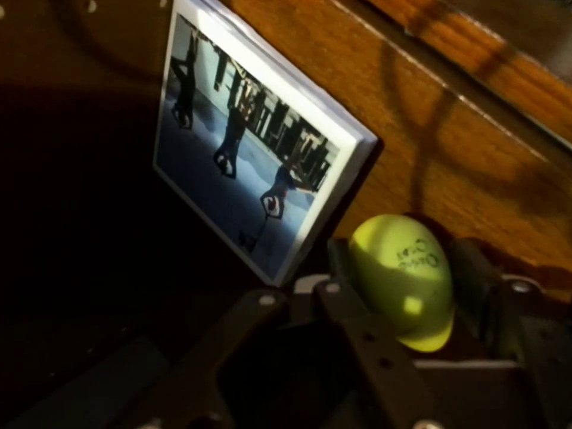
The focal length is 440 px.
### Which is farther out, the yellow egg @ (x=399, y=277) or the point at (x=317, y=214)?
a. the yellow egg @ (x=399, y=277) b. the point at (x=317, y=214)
b

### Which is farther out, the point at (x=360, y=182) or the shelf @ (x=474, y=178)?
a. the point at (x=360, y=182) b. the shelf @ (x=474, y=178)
a

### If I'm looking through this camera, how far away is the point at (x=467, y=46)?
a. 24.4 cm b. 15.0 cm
b

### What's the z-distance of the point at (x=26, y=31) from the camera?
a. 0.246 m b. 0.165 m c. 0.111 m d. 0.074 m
b

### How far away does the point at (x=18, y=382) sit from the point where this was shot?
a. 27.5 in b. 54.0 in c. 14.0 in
c

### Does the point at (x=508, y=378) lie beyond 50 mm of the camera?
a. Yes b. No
a

